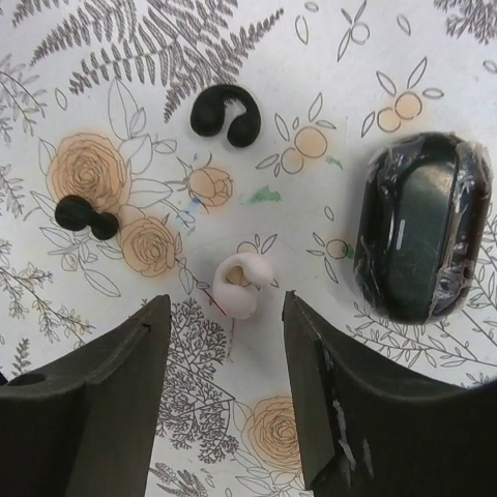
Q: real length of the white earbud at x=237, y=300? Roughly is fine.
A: 0.03 m
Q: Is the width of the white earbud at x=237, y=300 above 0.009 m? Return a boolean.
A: True
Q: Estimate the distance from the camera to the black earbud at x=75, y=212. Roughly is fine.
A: 0.17 m
